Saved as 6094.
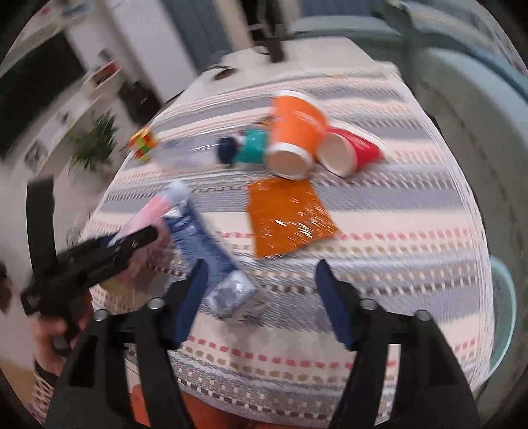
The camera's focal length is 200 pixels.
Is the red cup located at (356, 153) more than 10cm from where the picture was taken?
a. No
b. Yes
b
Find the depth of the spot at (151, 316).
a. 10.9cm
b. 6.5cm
b
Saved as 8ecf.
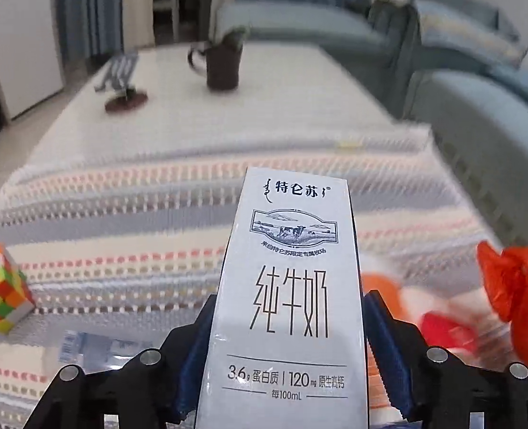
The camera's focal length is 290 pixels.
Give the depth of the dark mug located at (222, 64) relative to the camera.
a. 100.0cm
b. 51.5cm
b
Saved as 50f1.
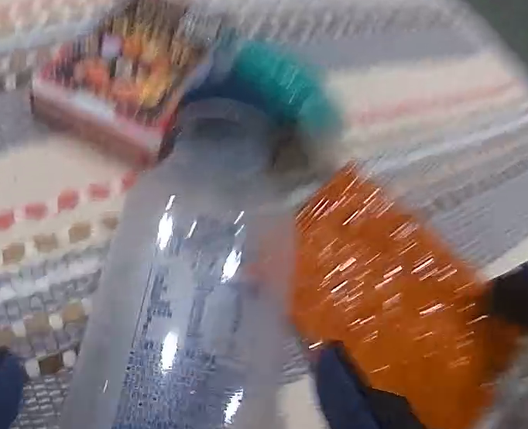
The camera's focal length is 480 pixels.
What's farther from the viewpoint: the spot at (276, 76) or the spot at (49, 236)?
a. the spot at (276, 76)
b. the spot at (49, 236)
a
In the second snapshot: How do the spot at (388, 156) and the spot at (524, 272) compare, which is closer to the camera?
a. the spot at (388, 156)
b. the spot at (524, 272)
b
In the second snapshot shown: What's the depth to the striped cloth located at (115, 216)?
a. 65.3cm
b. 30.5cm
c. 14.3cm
b
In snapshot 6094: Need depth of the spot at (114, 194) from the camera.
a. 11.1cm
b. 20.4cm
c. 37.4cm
c
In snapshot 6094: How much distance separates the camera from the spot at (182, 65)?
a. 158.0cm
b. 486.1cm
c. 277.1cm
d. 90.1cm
a
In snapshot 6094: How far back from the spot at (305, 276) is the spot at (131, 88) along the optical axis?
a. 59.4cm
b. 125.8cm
b
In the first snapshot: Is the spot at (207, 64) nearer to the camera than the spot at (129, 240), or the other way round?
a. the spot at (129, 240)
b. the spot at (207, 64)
a
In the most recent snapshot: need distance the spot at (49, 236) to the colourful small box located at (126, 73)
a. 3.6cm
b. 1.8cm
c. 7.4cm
c
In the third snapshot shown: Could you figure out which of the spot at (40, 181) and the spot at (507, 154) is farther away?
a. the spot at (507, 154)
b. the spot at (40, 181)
a
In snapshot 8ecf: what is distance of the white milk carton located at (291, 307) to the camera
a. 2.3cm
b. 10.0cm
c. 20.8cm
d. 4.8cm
b
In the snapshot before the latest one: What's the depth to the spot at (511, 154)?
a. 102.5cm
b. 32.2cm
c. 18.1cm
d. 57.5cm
d
